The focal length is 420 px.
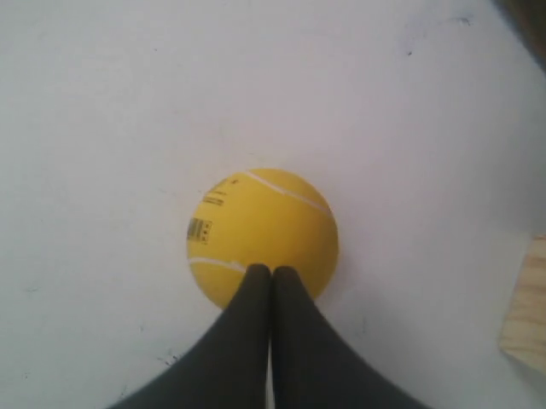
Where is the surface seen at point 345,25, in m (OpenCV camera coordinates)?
(0.035, -0.075, 0.197)

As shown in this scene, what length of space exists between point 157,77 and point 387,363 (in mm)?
168

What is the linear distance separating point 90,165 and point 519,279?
207 millimetres

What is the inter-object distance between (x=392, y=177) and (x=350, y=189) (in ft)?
0.070

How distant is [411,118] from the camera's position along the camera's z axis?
0.658 ft

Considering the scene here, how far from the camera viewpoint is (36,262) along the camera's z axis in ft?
0.591

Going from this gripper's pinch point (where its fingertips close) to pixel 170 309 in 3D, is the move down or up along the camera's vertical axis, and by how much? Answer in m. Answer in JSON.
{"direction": "down", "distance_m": 0.022}

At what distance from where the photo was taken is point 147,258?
18.5 cm

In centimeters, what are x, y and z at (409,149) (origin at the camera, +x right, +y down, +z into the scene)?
(6.5, -1.8, 20.0)

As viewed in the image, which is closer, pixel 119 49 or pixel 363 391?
pixel 363 391

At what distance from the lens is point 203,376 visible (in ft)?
0.217

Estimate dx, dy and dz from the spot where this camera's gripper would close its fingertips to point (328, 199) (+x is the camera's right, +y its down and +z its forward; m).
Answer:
(0.027, -0.026, 0.075)

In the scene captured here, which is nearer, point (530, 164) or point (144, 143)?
point (144, 143)

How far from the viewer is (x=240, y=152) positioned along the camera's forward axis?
19.1 cm

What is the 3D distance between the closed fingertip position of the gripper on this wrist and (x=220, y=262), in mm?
21

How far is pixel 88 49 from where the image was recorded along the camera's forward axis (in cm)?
18.3

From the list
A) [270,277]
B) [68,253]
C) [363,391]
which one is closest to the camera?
[363,391]

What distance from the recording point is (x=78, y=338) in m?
0.182

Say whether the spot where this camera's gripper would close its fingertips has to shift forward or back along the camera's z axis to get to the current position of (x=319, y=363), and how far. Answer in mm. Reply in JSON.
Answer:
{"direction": "back", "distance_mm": 48}

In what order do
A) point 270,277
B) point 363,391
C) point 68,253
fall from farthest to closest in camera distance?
point 68,253 → point 270,277 → point 363,391

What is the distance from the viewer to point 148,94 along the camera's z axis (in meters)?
0.186

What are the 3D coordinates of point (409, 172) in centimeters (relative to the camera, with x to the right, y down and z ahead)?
(6.5, -0.7, 20.0)

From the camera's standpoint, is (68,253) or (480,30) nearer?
(68,253)

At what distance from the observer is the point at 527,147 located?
20.7 cm

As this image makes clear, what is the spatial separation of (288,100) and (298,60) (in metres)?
0.019

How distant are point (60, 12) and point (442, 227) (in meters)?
0.197

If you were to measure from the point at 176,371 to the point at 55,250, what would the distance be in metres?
0.137
